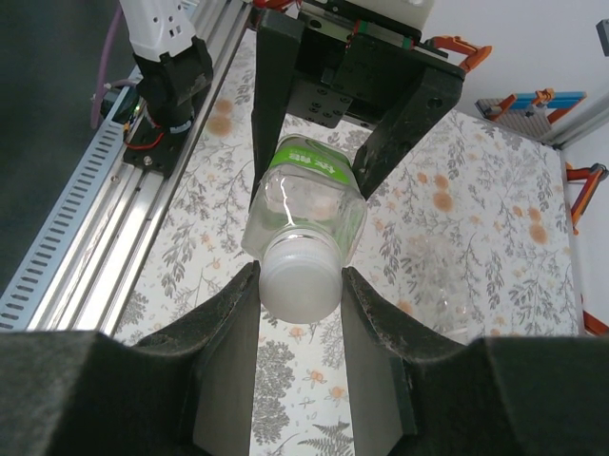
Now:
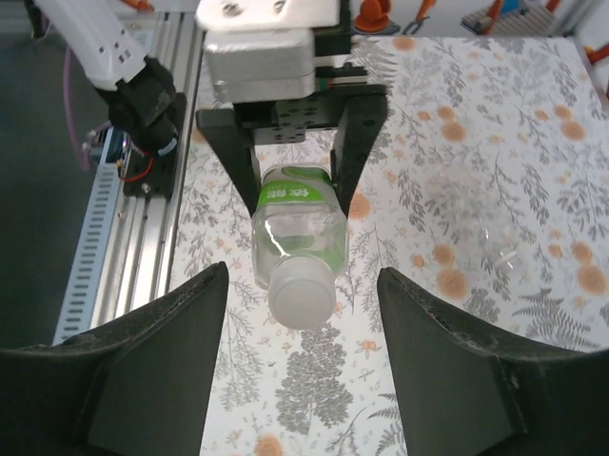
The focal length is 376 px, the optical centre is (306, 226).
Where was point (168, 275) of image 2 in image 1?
[146, 255]
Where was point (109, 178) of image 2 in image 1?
[112, 137]
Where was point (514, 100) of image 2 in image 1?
[500, 190]
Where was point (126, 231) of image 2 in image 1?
[114, 196]
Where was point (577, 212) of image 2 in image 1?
[521, 306]
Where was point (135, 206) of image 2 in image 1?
[131, 175]
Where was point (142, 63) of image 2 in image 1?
[189, 41]
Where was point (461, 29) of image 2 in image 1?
[474, 109]
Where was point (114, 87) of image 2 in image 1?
[157, 59]
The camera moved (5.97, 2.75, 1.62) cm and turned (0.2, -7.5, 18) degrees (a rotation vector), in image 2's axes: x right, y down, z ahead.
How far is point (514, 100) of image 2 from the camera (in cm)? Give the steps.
In image 1: (500, 190)
Lens distortion: small
Corrected for the turn = (500, 190) rotated by (-0.2, 7.5, -18) degrees = (543, 118)
Shift in x = 543 - 514 = 29 px
Pixels from centre = 543 - 306 = 237 px
Depth = (focal length · move right - pixels from centre · move ahead) / shift = (376 · 5.97 - 237 · 1.62) / 29 = (2244.72 - 383.94) / 29 = 1860.78 / 29 = 64.2 cm
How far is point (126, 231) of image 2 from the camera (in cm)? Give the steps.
In image 1: (114, 196)
Lens distortion: small
Corrected for the turn = (114, 196) rotated by (-0.2, 7.5, -18) degrees = (172, 249)
Shift in x = 172 - 126 = 46 px
Pixels from centre = 172 - 306 = -134 px
Depth = (focal length · move right - pixels from centre · move ahead) / shift = (376 · 5.97 - (-134) · 1.62) / 46 = (2244.72 - (-217.08)) / 46 = 2461.8 / 46 = 53.5 cm
